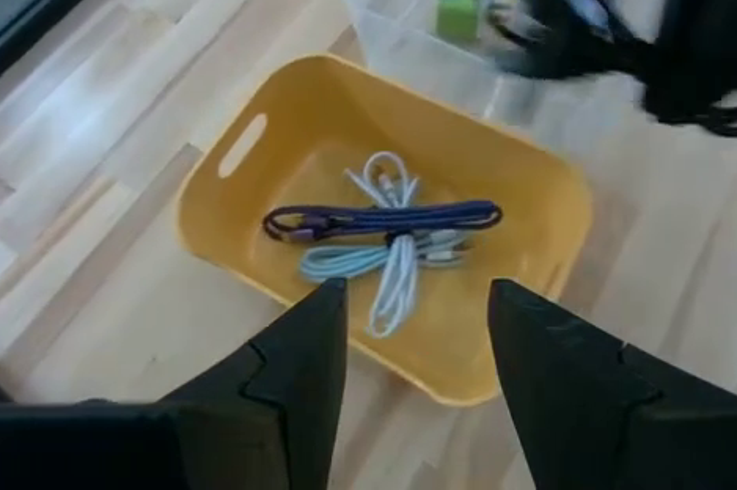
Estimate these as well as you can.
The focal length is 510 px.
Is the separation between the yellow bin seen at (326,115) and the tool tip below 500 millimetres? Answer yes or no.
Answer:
yes
